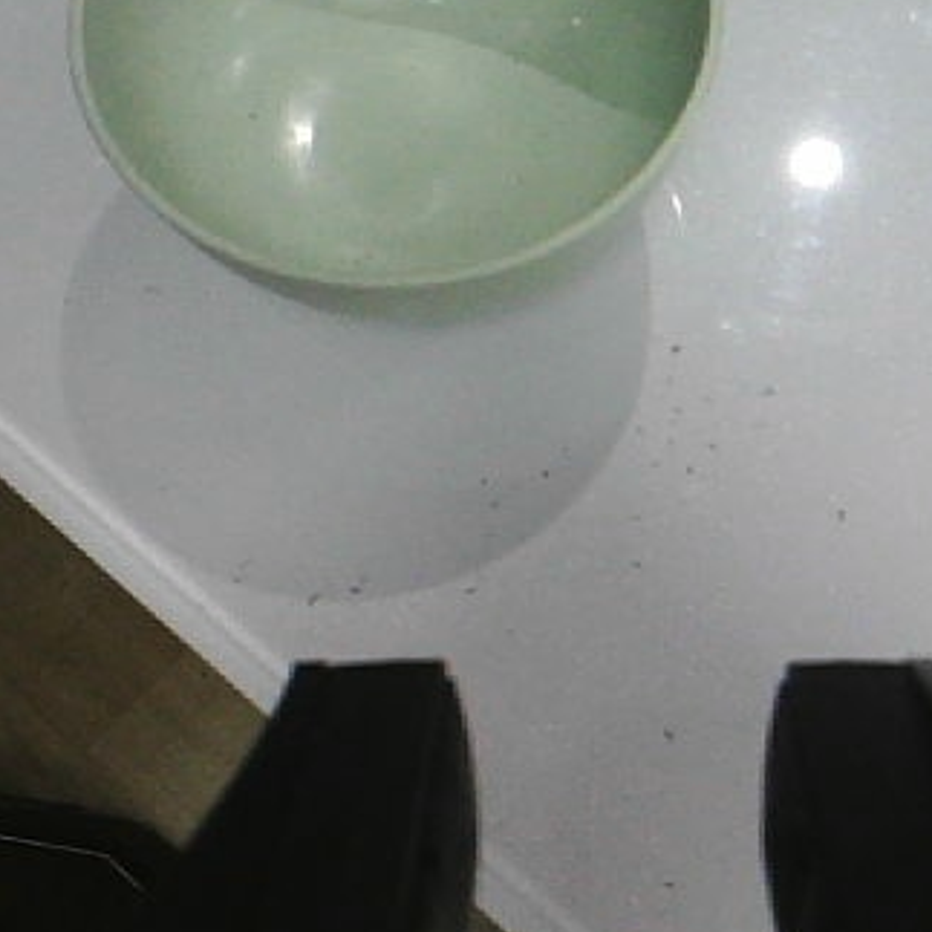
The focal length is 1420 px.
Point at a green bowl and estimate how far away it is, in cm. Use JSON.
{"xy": [393, 33], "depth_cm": 34.5}
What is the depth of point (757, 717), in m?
0.30
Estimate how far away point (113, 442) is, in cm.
32.2
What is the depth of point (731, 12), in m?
0.37
